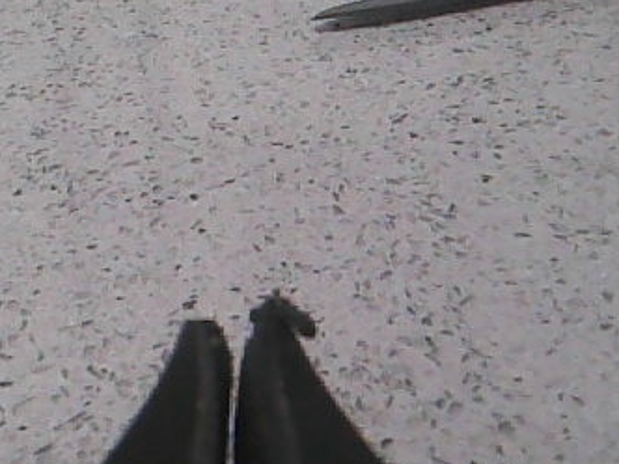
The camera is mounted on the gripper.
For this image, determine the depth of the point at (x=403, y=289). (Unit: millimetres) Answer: 190 millimetres.
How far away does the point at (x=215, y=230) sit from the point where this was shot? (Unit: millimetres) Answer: 203 millimetres.
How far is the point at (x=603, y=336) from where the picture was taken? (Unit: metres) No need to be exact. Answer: 0.18 metres.
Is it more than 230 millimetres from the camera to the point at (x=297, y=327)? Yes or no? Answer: No.
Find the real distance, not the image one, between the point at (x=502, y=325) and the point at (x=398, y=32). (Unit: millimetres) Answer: 114 millimetres.
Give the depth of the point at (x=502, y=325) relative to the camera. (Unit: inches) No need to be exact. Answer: 7 inches.
